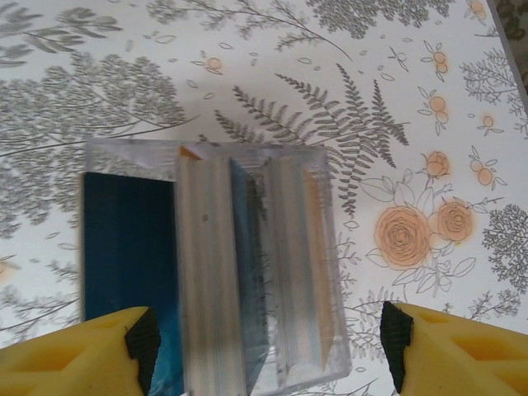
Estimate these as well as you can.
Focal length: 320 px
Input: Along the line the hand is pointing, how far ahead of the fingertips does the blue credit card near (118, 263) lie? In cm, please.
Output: The approach-axis offset between the TCP and the blue credit card near (118, 263) is 2 cm.
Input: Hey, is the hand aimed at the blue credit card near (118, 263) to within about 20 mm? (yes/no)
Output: No
